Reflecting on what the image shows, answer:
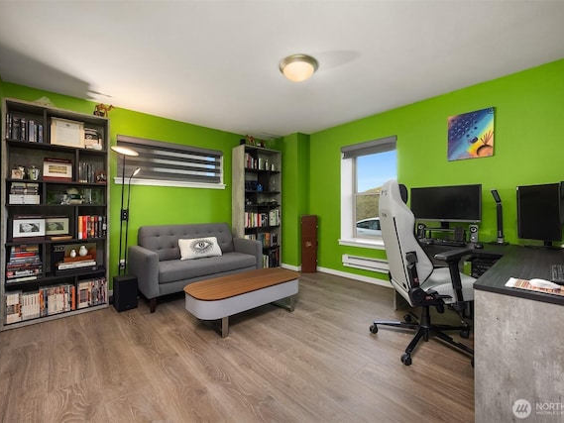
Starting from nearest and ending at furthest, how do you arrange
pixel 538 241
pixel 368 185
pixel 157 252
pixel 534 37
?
pixel 534 37 → pixel 538 241 → pixel 157 252 → pixel 368 185

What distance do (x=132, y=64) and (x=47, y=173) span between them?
1.40m

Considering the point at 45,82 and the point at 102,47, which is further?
the point at 45,82

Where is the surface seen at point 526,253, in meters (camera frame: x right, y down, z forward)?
(1.92, 0.33, 1.96)

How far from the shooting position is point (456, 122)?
285cm

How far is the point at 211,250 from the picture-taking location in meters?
3.47

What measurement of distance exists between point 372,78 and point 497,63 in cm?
110

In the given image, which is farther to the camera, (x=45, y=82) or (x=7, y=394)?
(x=45, y=82)

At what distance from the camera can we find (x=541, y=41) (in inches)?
78.9

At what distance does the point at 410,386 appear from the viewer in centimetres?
155

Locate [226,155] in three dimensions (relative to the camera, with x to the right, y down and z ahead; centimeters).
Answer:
(-94, -96, 433)

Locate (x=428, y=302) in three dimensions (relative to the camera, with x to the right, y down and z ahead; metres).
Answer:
(1.05, 0.65, 1.80)

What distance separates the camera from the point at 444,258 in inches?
65.2

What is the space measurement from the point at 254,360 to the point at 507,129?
10.6 ft

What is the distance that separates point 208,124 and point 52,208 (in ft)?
7.37

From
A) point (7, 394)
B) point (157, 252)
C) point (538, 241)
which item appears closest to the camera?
point (7, 394)

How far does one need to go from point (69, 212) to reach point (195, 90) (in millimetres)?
1962

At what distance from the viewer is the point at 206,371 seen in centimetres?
173

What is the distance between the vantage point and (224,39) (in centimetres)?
201

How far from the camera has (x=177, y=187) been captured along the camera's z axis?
380cm

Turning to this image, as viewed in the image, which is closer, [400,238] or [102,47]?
[400,238]

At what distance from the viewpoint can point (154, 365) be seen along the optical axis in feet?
5.94

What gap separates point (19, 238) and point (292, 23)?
308 centimetres
